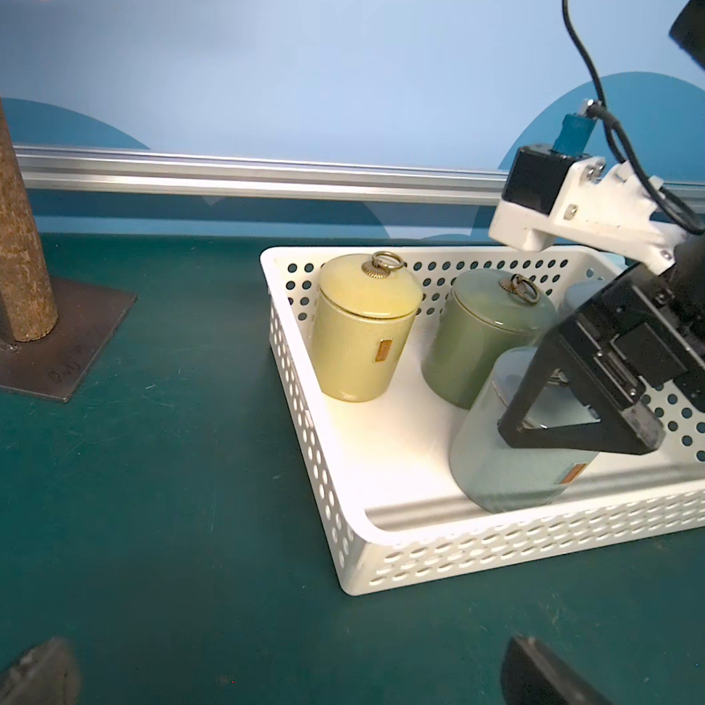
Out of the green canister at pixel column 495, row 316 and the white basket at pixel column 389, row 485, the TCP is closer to the white basket.
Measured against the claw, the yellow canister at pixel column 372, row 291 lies right.
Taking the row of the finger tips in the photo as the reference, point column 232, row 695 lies below it.
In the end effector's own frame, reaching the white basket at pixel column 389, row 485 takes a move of 7 cm to the right, 11 cm down and 19 cm forward.
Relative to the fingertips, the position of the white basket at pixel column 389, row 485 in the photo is higher.
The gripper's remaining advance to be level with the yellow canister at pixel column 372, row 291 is 25 cm.
